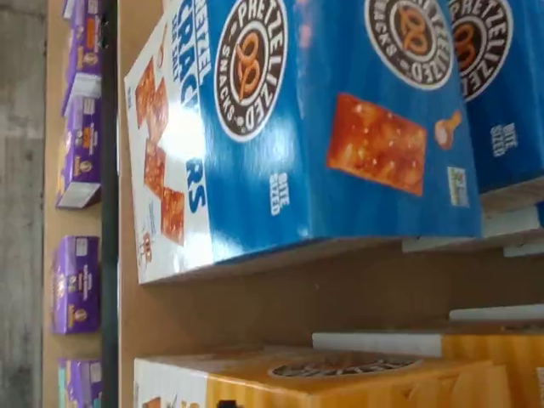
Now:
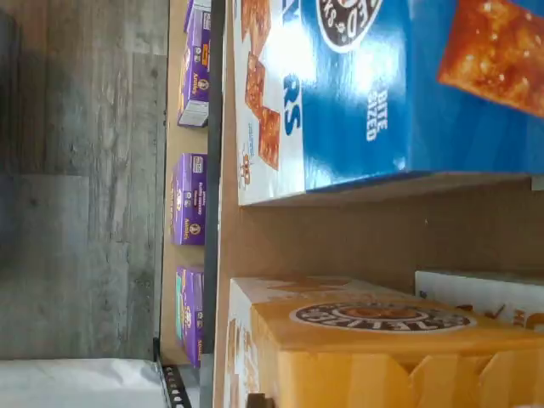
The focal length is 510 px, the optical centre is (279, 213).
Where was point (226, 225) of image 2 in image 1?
[126, 305]
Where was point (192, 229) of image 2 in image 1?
[77, 315]
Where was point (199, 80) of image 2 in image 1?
[81, 162]
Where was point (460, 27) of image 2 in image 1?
[339, 123]
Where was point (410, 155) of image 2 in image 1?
[312, 224]
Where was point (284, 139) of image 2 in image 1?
[189, 217]
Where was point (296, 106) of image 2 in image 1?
[200, 186]
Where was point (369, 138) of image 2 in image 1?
[273, 212]
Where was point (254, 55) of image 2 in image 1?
[152, 141]
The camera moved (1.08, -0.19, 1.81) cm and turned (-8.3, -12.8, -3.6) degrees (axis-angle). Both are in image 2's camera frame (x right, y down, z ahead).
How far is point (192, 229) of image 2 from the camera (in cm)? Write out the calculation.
Match in image 1: (77, 315)
Lens distortion: small
With the camera's turn undone = (77, 315) rotated by (8.3, 12.8, 3.6) degrees = (199, 227)
Disparity in x = 199 - 192 = 7 px, too small to triangulate
Depth ≈ 76.8 cm
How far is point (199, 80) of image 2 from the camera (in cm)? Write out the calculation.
Match in image 1: (81, 162)
Lens distortion: small
With the camera's turn undone = (81, 162) rotated by (8.3, 12.8, 3.6) degrees = (206, 82)
Disparity in x = 206 - 199 = 7 px, too small to triangulate
Depth ≈ 78.4 cm
